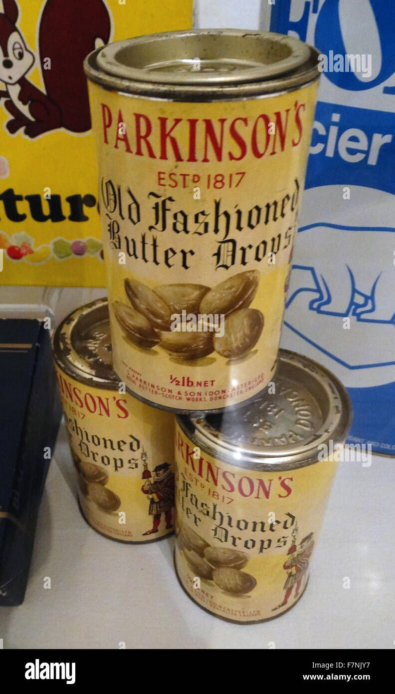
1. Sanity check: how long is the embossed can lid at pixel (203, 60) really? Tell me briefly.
Estimated 0.076 m.
